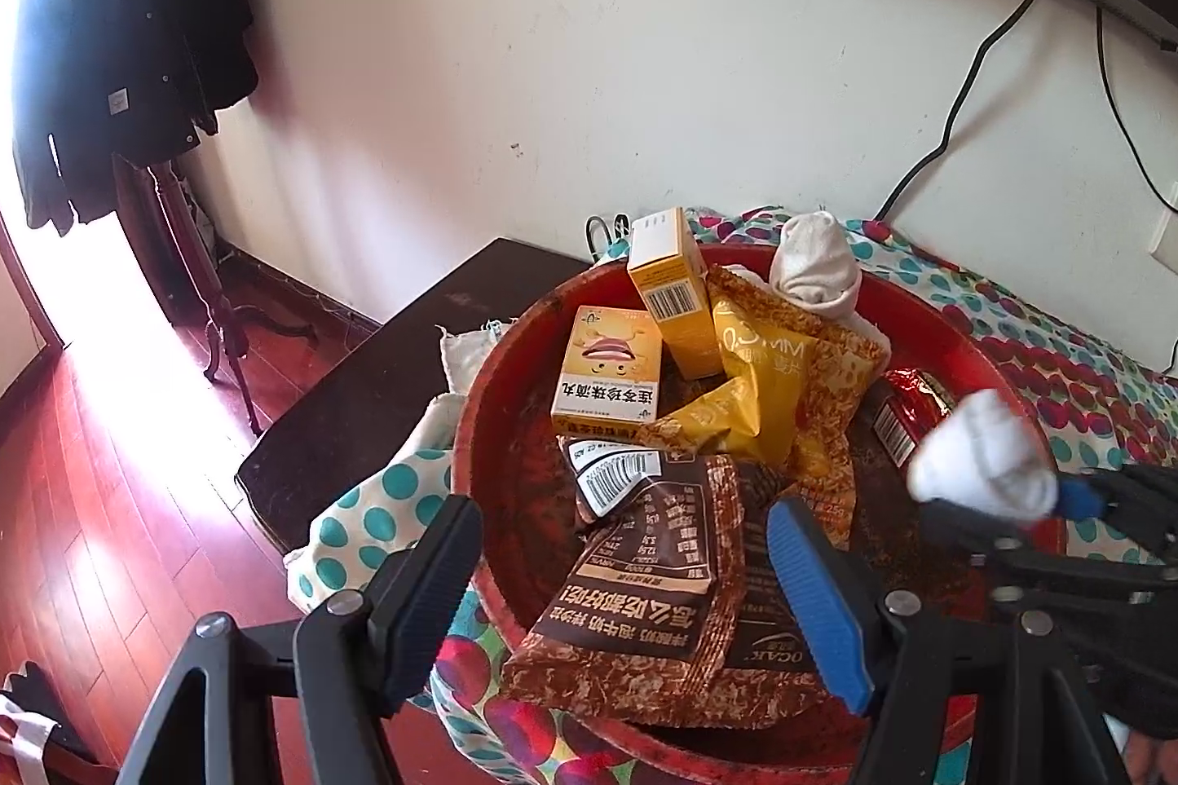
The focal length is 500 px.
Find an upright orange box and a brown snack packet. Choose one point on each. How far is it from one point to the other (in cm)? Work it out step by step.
Upright orange box: pixel (673, 292), depth ≈ 25.5 cm
Brown snack packet: pixel (641, 585), depth ≈ 15.0 cm
Difference across the image ≈ 11.0 cm
Depth difference = 25.5 - 15.0 = 10.5 cm
Straight-line distance = sqrt(difference across the image^2 + depth difference^2) = sqrt(11.0^2 + 10.5^2) = 15.2 cm
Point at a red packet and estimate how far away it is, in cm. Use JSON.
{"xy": [906, 410], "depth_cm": 24.6}
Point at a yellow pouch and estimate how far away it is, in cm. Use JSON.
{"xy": [755, 390], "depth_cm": 22.1}
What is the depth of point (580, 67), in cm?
49.2
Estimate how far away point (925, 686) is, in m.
0.051
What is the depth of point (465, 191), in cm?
70.5
